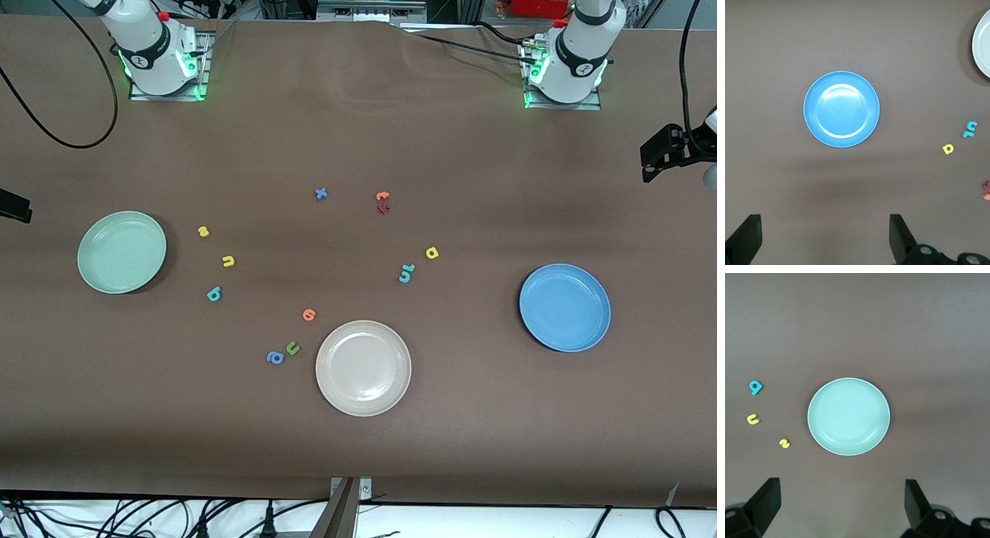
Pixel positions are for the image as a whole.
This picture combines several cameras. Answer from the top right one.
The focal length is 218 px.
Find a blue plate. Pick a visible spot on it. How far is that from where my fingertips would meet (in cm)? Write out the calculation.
Where the fingertips would meet: pixel (826, 218), depth ≈ 16.4 cm
Blue plate: pixel (842, 109), depth ≈ 58.2 cm
Ahead = object depth − fingertip depth = 58.2 − 16.4 = 41.8 cm
Right of the fingertips ≈ 1.7 cm
Down from the fingertips ≈ -13.7 cm
Straight-line distance = √(ahead² + right² + down²) = √(41.8² + 1.7² + (-13.7)²) = 44.0 cm
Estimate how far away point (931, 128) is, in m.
0.59
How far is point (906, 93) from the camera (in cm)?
57.7
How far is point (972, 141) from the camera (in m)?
0.59
